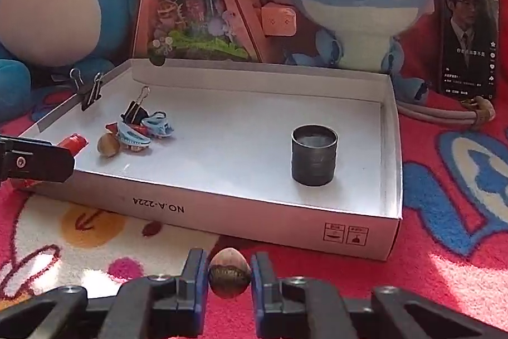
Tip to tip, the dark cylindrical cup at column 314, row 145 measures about 4.7 centimetres.
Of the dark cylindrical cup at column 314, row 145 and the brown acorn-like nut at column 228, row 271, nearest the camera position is the brown acorn-like nut.
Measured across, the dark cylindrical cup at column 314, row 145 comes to 3.2 centimetres.
